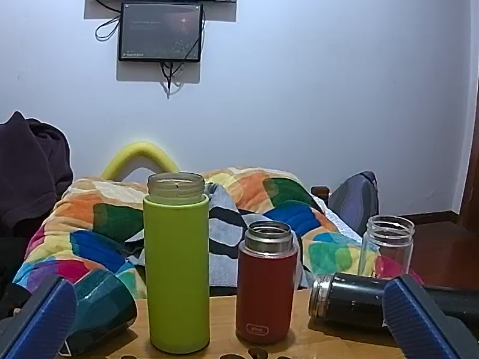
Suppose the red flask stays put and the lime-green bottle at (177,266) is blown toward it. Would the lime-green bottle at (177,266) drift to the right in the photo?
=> Yes.
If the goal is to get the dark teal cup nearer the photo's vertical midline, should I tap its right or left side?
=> Left.
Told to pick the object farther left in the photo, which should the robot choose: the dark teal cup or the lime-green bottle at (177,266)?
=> The dark teal cup.
